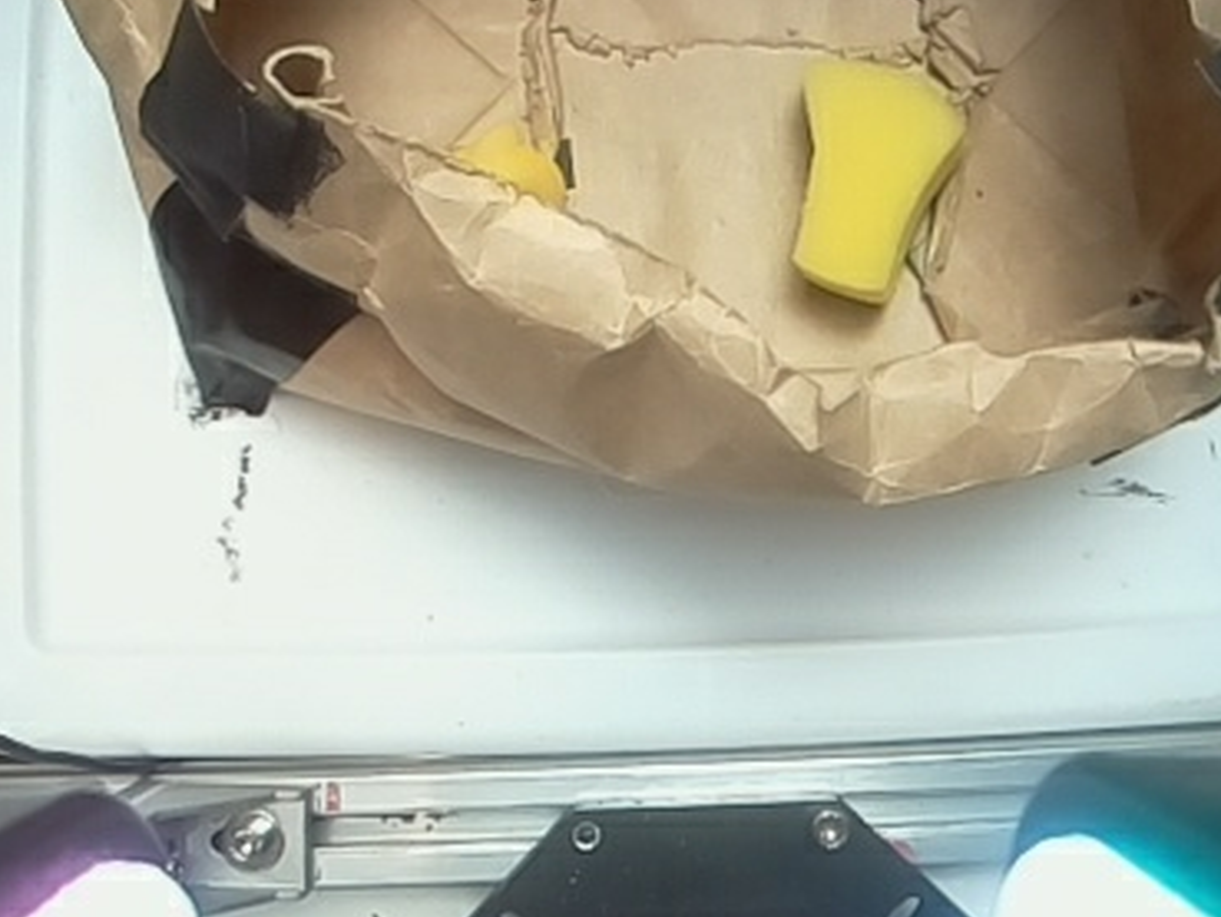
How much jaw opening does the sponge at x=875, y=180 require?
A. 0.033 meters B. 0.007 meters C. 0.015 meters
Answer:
A.
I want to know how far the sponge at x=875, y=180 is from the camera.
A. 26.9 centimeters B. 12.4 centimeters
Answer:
A.
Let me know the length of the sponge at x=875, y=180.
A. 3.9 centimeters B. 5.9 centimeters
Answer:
B.
